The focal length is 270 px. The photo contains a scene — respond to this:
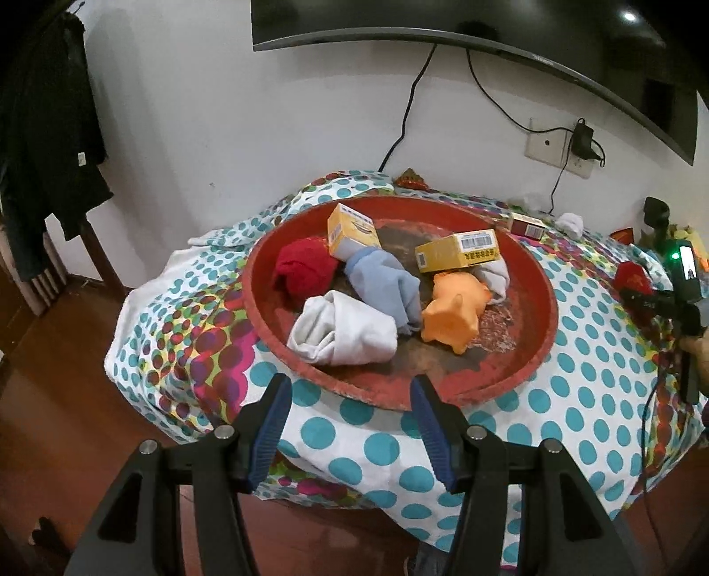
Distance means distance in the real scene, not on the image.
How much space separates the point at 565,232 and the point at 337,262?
450 millimetres

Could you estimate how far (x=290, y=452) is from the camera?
0.171 m

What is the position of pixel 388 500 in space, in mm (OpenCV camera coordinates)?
(28, 139, 156)

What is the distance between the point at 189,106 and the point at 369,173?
49.4 centimetres

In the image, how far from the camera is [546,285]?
228 millimetres

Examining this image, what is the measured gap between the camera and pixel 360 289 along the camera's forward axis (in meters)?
0.241

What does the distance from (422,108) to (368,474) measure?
54.6 cm

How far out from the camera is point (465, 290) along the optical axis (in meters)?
0.217

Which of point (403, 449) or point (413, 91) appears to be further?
point (413, 91)

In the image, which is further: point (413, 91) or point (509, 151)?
point (509, 151)

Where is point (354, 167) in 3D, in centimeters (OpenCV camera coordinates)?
(0.9, -28.7, 51.2)

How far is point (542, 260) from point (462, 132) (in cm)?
27.9

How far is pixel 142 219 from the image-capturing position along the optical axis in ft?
2.421

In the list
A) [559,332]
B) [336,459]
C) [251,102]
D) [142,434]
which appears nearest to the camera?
[336,459]

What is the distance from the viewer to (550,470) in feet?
0.166

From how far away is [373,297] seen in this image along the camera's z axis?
223mm

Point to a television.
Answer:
(465, 35)

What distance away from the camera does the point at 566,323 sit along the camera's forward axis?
24.0 cm
